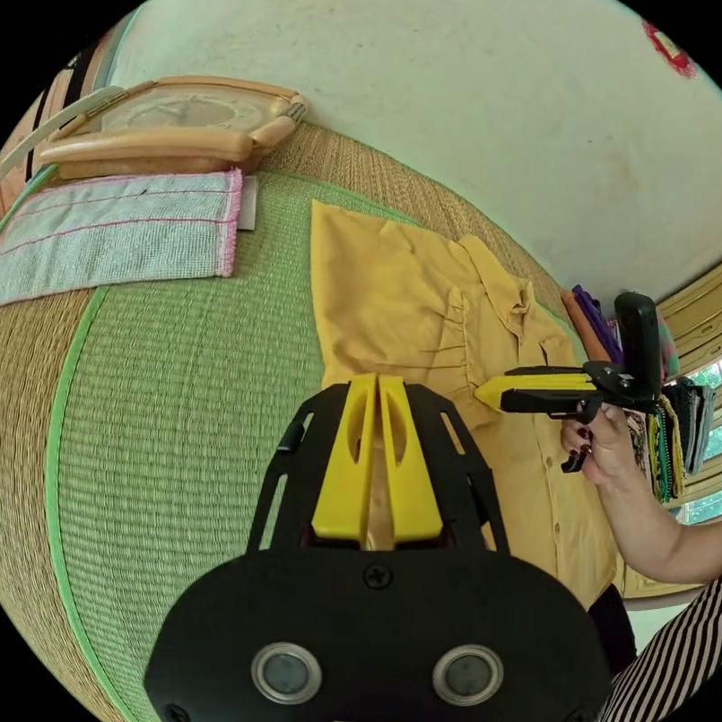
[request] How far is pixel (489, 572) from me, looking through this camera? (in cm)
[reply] About 3.9 cm
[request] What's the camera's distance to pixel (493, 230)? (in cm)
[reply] About 68.0 cm
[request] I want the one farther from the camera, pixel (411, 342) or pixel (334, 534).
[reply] Pixel (411, 342)
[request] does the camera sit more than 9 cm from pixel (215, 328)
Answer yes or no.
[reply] Yes
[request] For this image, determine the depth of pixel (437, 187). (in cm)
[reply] About 60.6 cm
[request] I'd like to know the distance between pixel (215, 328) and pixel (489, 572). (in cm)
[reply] About 24.0 cm
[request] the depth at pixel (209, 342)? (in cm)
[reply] About 19.6 cm
